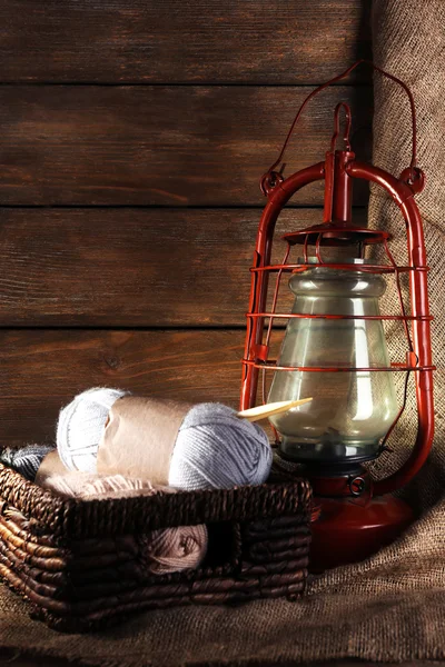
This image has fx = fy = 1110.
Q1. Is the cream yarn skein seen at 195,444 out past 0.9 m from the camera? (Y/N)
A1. N

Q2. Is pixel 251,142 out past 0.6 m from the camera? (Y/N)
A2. Y

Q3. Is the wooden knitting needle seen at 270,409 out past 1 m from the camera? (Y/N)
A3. N

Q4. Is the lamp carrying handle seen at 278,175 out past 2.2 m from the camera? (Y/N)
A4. N

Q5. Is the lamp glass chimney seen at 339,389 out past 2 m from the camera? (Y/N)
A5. N

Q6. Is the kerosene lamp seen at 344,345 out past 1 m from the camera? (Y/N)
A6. N

